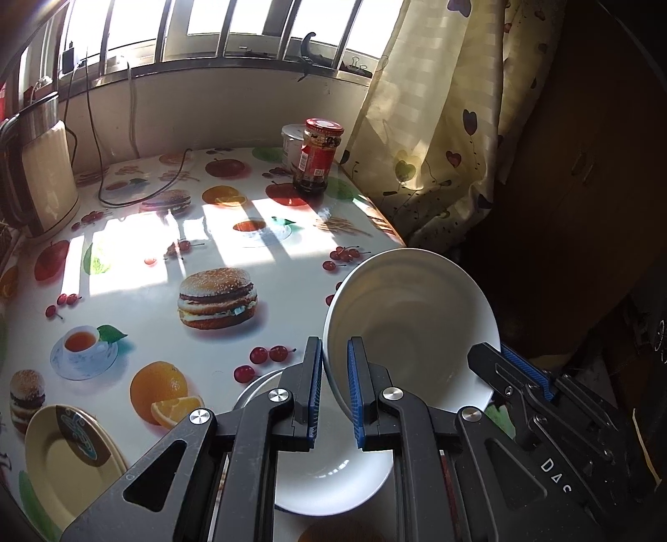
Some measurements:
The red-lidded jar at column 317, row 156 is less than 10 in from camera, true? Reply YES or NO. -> NO
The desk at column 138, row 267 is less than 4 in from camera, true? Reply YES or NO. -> NO
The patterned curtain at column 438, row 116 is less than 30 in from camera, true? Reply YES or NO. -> YES
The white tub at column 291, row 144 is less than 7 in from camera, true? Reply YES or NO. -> NO
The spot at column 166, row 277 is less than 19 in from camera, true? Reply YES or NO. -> YES
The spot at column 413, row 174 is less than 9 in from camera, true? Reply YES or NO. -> NO
